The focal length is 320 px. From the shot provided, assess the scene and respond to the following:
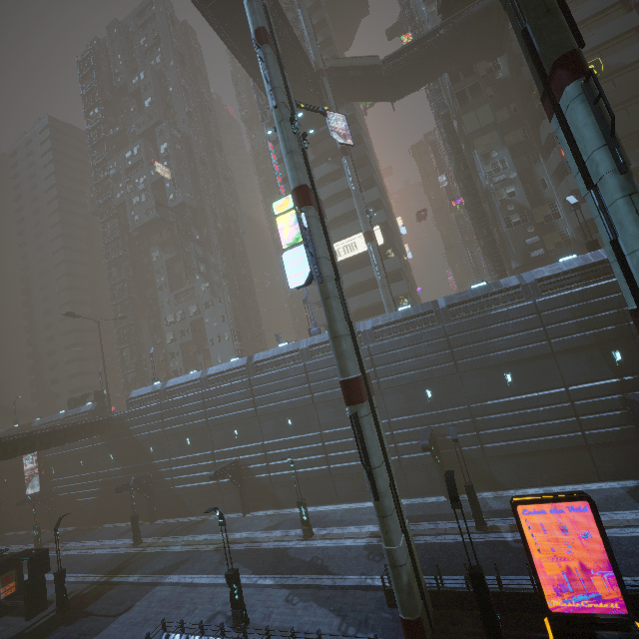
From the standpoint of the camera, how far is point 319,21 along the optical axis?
43.1m

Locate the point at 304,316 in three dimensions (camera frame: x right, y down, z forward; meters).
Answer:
(-3.49, -0.79, 72.00)

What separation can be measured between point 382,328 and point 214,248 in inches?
1424

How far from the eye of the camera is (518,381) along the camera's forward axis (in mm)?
21969

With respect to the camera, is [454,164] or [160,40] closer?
[454,164]

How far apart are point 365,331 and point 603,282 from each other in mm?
15919

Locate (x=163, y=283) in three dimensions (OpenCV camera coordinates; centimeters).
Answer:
(-2707, -631, 5534)

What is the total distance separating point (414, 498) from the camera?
78.7 feet

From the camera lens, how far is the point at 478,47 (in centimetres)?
3209

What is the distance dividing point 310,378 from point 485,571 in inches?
665

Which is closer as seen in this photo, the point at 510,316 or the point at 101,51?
the point at 510,316

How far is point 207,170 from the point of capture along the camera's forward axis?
5672 cm

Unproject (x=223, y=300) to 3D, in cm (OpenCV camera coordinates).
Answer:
(-1509, -305, 5003)

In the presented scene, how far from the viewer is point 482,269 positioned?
53.4 metres

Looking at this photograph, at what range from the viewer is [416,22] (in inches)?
1650

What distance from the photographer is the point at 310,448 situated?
27.5 meters

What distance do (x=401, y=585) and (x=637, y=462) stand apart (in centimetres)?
1778

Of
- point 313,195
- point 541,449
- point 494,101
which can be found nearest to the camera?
point 313,195

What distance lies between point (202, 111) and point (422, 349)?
64.9 meters

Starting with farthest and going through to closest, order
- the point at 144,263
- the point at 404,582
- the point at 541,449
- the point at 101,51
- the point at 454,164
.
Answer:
the point at 101,51 → the point at 144,263 → the point at 454,164 → the point at 541,449 → the point at 404,582

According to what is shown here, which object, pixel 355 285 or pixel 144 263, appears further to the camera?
pixel 144 263

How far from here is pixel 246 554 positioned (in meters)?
22.0

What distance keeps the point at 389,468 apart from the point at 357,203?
23898 mm
